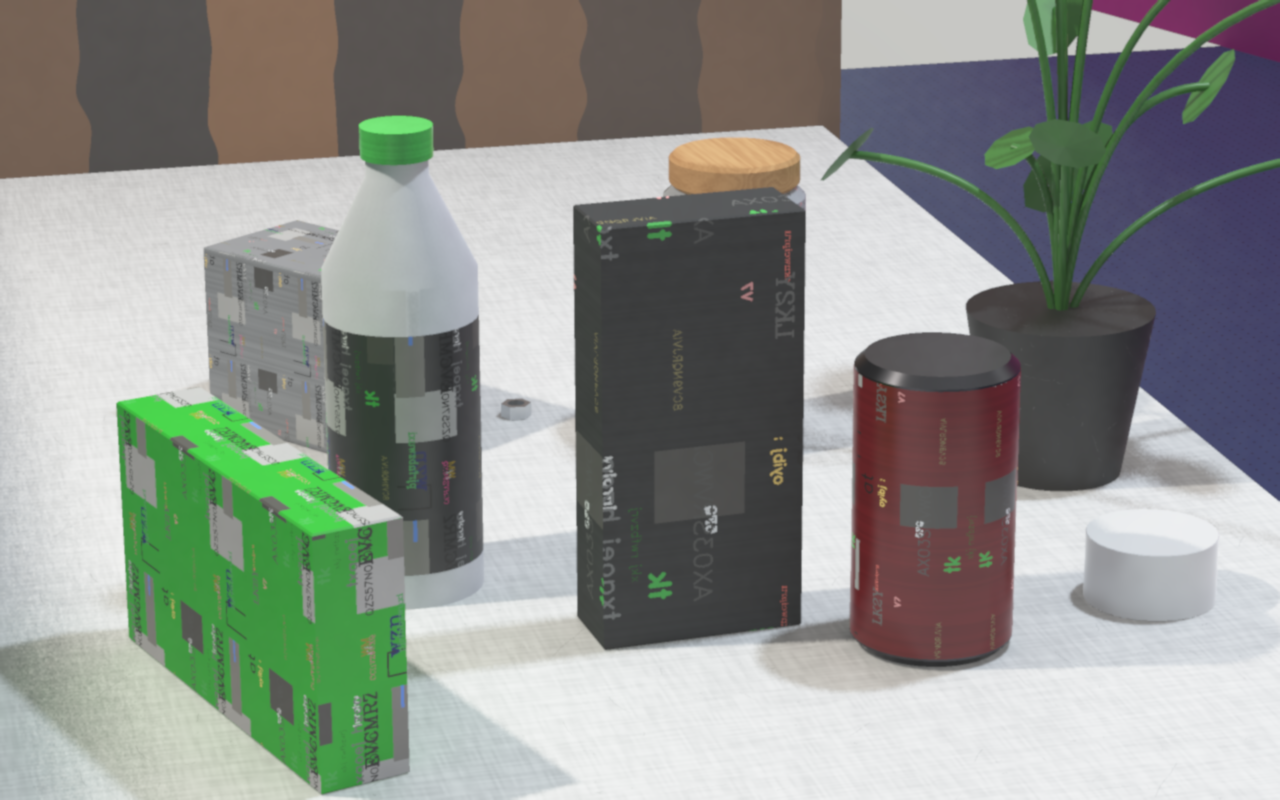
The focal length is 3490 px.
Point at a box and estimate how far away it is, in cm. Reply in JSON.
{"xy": [266, 586], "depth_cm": 129.3}
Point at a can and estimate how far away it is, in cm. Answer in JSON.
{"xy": [934, 498], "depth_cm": 136.7}
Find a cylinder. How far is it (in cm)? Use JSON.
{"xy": [1150, 565], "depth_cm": 143.1}
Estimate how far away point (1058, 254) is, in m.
1.58
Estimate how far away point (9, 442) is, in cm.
165.7
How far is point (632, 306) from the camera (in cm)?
136.9
